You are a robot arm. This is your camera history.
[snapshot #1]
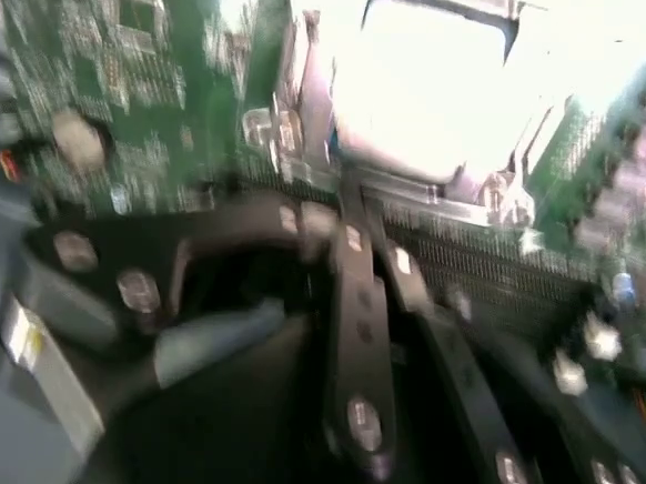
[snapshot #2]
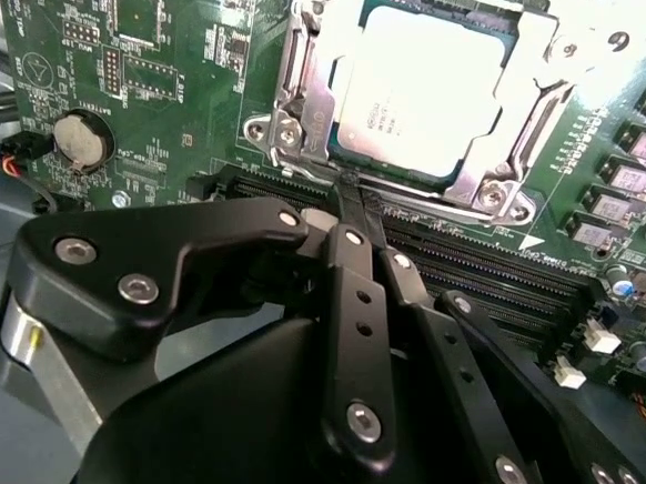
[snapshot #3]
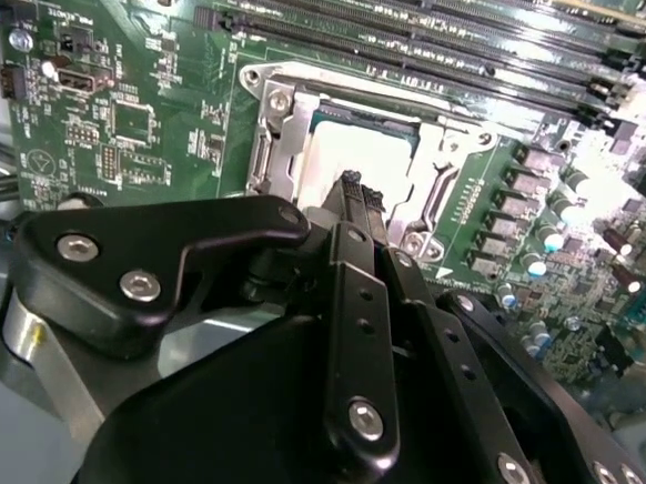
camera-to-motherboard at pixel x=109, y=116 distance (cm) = 17.7
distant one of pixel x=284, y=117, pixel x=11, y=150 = pixel x=11, y=150
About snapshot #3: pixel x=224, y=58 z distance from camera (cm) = 16.3
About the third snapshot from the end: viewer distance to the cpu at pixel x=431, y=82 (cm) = 12.5
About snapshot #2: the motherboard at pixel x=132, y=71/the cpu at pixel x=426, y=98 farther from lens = motherboard
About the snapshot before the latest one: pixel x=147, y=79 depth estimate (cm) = 15.1
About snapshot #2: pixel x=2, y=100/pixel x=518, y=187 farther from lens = pixel x=2, y=100
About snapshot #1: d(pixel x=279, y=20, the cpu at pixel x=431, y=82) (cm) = 4.9
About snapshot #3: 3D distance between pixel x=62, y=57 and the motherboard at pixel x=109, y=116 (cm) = 2.6
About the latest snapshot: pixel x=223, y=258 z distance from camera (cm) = 9.7
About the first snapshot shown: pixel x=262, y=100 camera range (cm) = 14.6
